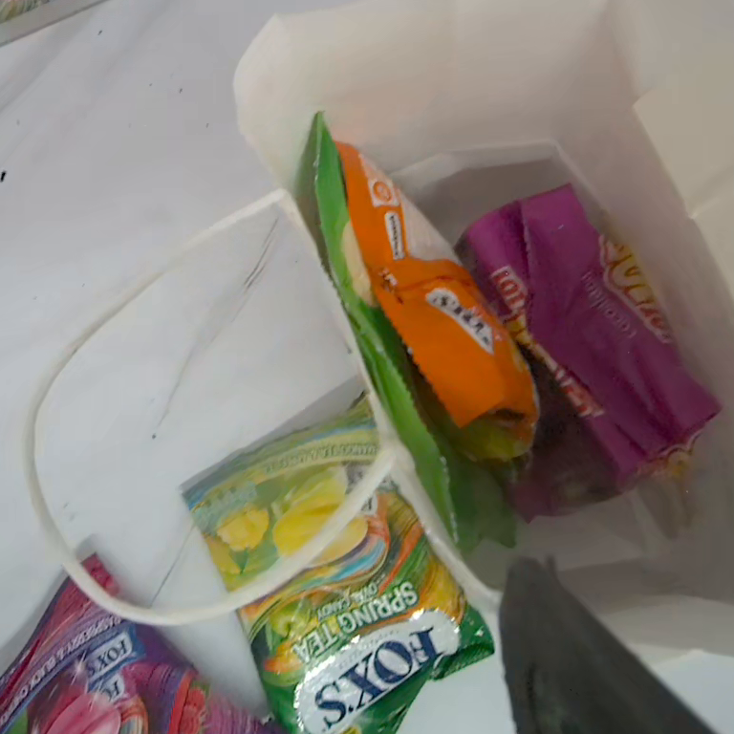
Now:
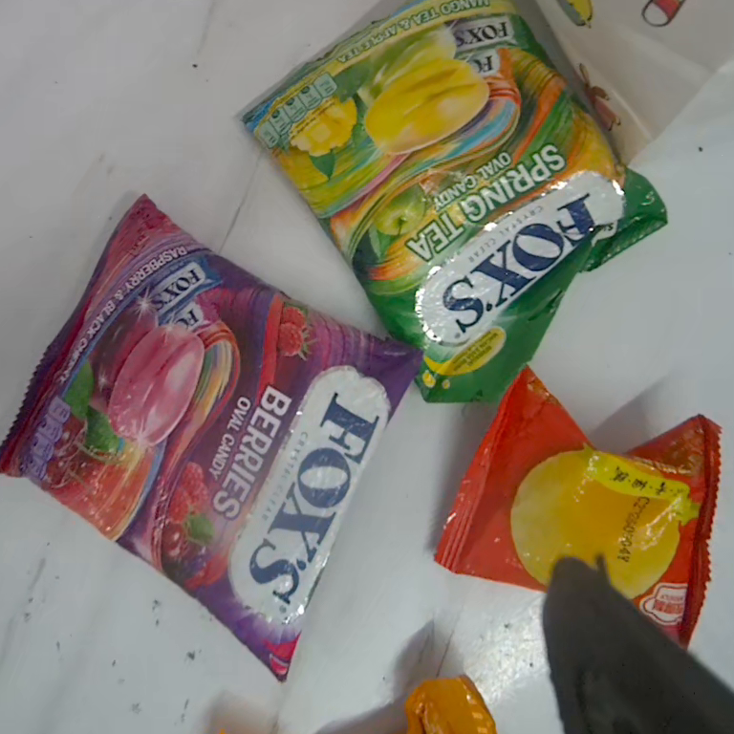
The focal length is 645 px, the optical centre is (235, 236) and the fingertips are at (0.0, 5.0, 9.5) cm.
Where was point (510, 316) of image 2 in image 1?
[367, 718]
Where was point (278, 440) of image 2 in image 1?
out of view
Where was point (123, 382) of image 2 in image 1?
out of view
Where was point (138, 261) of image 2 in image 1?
[80, 623]
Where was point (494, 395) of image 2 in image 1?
out of view
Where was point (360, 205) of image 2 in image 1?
[261, 603]
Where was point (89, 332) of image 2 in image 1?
[30, 681]
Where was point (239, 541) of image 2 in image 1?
out of view
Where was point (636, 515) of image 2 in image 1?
out of view
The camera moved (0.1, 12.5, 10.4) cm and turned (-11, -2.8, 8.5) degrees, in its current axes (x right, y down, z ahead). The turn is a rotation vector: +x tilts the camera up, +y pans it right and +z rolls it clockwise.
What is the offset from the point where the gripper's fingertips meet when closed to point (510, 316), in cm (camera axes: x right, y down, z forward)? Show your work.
Match in image 1: (367, 718)
Lens distortion: small, but non-square pixels can throw off triangulation
Estimated depth ~ 26.9 cm
Right of the camera = (x - centre x) * depth / focal length = (510 - 235) * 26.9 / 645 = 11.5 cm
Down from the camera = (y - centre y) * depth / focal length = (316 - 236) * 26.9 / 645 = 3.3 cm
From the fingertips = (right, down, depth) - fingertips = (11.5, 3.3, 26.9) - (0.0, 5.0, 9.5) = (11.5, -1.7, 17.4) cm
Would closing now pinch that exact spot? no
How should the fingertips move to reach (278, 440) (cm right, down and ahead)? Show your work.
Match in image 1: out of view, so can't triangulate
Estimated depth ~ 24.9 cm
Right of the camera ~ 1.7 cm
Down from the camera ~ 7.4 cm
From the fingertips = (right, down, depth) - fingertips = (1.7, 7.4, 24.9) - (0.0, 5.0, 9.5) = (1.7, 2.4, 15.4) cm
Would closing now pinch that exact spot? no
